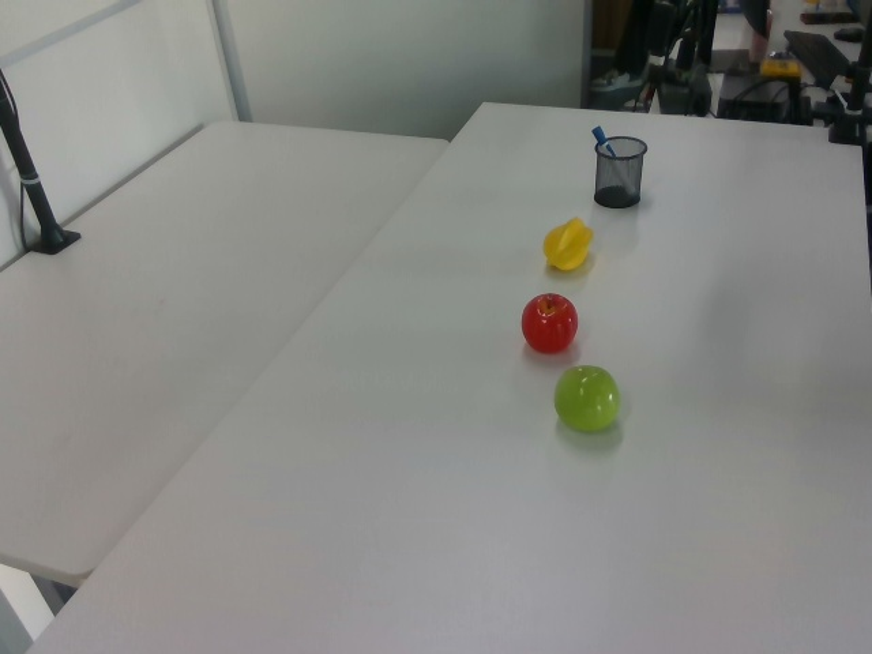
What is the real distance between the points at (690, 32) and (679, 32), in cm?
9.0
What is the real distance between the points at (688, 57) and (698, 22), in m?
0.059
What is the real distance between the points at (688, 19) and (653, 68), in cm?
7.2
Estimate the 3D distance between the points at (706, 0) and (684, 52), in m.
0.070
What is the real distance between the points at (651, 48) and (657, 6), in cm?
5.0
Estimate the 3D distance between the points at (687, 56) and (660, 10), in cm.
13.6
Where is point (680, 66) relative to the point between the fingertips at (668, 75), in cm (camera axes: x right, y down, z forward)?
2.5, -2.2, 2.9
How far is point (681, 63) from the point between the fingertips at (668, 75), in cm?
4.5
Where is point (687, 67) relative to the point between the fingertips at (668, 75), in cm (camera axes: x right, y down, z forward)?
3.3, -1.9, 2.4
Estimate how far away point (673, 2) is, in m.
1.049
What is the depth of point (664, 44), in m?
1.044
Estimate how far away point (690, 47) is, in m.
1.140
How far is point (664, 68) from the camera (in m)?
1.080
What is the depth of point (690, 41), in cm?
113.8
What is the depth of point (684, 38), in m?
1.141
